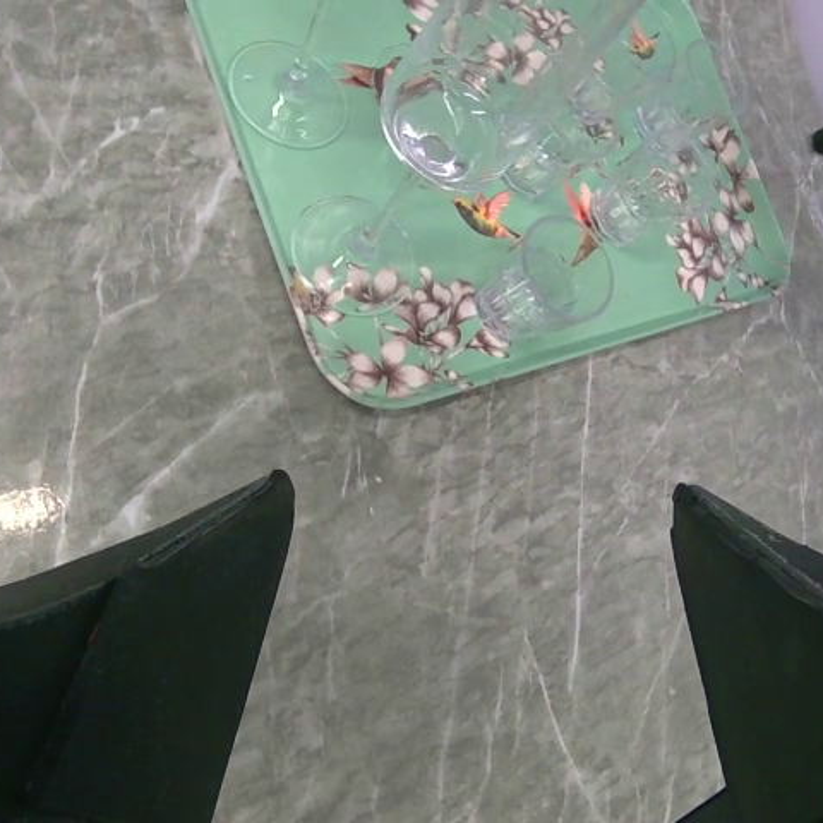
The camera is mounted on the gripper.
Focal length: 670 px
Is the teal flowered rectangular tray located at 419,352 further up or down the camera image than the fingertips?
up
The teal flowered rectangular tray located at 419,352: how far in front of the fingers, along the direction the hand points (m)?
0.202 meters
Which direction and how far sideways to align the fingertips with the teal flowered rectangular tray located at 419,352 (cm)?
4.9 centimeters to the left
